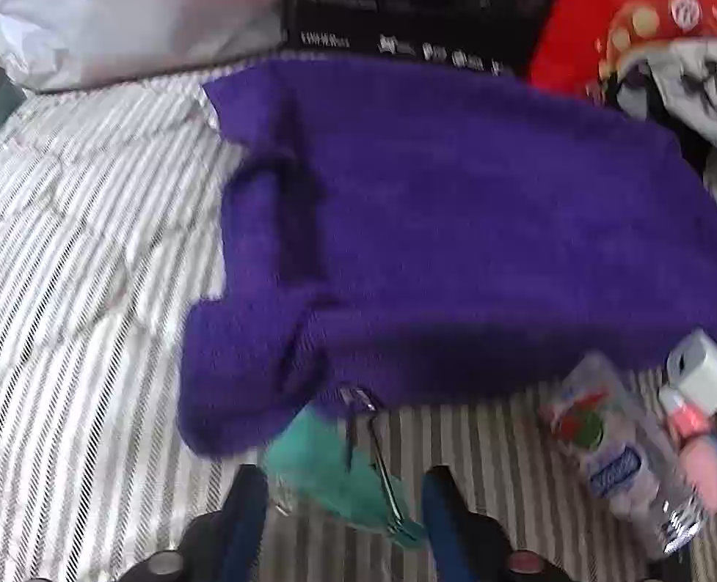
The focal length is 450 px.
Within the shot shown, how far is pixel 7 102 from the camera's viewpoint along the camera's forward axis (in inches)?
11.15

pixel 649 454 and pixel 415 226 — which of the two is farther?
pixel 415 226

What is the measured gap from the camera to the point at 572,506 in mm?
147

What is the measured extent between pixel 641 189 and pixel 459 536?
332 millimetres

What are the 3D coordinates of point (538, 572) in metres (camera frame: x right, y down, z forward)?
(0.033, 0.048, 0.064)

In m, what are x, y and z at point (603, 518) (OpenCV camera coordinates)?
(0.101, 0.087, 0.145)

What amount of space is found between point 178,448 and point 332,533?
6.1 cm

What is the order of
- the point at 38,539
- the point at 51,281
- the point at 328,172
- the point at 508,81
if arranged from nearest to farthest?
the point at 38,539
the point at 51,281
the point at 328,172
the point at 508,81

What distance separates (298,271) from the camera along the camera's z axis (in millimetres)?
157

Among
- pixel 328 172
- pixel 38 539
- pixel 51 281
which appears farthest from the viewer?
pixel 328 172

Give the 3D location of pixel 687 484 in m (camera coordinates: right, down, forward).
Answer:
(0.121, 0.064, 0.120)

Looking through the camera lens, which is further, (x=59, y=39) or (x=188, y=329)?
(x=59, y=39)

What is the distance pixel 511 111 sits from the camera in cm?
29.8

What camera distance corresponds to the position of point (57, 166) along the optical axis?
231 mm

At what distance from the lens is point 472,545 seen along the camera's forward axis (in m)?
0.074

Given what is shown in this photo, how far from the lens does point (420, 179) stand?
246mm

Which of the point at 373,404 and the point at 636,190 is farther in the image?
the point at 636,190

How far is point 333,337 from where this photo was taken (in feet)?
0.452

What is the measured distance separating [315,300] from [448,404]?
0.067 m

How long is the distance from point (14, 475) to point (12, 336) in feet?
0.217

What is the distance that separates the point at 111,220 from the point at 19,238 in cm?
5.7

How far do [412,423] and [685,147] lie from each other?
39.6 centimetres

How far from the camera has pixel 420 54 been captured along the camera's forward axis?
1.160ft
